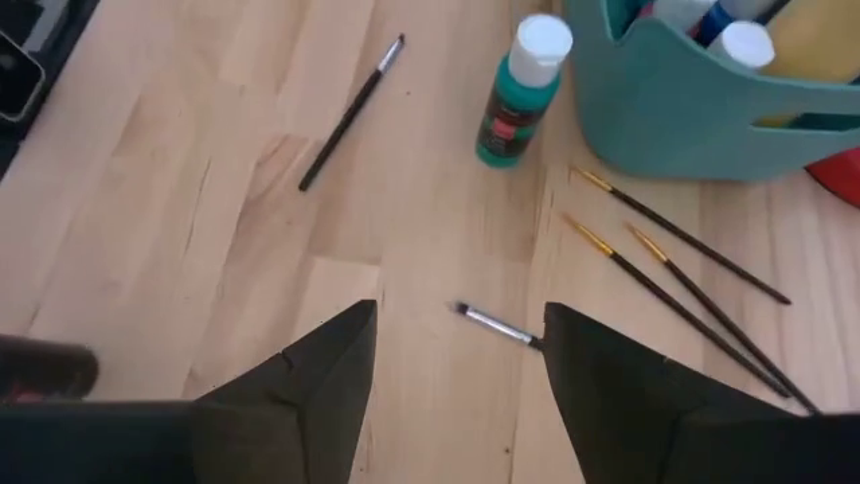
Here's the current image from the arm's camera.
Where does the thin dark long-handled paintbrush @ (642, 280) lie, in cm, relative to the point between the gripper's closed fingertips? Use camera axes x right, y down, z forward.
(12.6, 0.4, 16.3)
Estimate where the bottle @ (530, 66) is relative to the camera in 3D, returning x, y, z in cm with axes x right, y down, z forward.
(5.0, -8.5, 20.8)
